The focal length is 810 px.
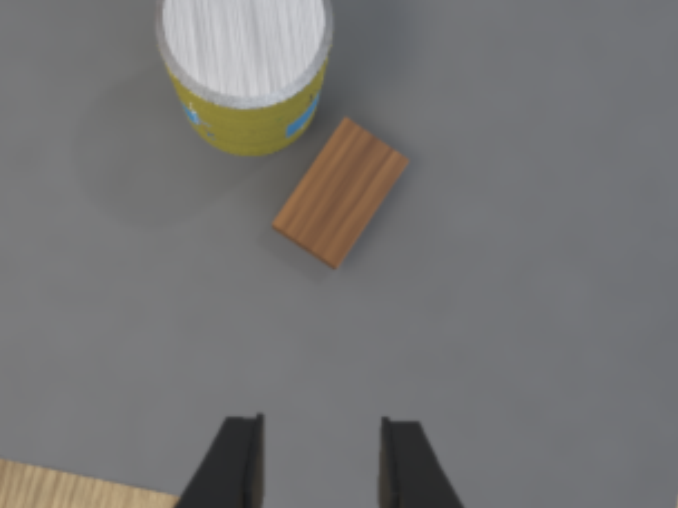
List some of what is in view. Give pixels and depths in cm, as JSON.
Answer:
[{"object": "can", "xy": [246, 41], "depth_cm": 33.2}, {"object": "block", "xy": [340, 192], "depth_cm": 42.1}]

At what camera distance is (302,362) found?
43.4 centimetres

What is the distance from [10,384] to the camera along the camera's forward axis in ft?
1.38

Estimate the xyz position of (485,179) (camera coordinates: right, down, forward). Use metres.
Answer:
(0.080, -0.041, 0.450)

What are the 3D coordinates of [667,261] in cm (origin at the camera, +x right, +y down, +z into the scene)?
(18.2, 0.4, 45.5)

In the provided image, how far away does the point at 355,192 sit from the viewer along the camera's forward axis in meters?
0.42

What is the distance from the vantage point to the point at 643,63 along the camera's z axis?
1.518ft

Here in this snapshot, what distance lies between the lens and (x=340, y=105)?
0.45 m

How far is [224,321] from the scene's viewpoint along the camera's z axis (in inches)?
17.00

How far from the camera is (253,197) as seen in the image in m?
0.44

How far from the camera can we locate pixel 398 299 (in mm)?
441
